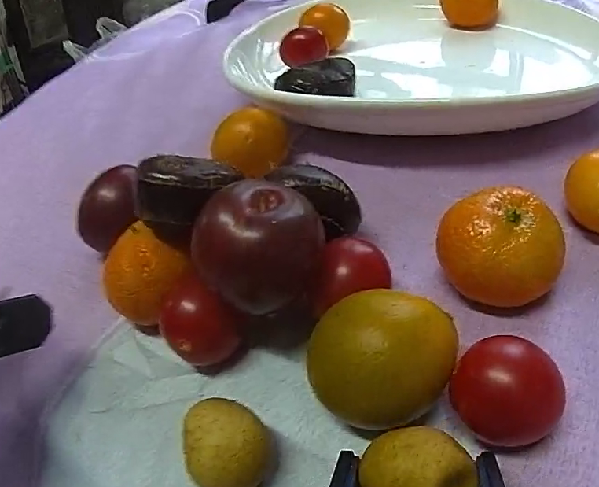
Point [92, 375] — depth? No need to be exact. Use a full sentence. The camera sees point [92, 375] at a depth of 0.17m.
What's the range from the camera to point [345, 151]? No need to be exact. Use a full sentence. The camera depth at point [345, 151] is 0.24m.
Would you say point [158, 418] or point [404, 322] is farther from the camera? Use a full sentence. Between point [404, 322] and point [158, 418], the one that lies farther from the camera is point [158, 418].
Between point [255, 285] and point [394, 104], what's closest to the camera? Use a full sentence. Comparing point [255, 285] with point [394, 104], the nearer to the camera is point [255, 285].
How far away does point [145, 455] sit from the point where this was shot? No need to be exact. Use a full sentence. Point [145, 455] has a depth from the camera of 0.14m.
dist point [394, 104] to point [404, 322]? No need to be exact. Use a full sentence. Measured in 3D, the distance from point [394, 104] to point [404, 322] is 0.11m.
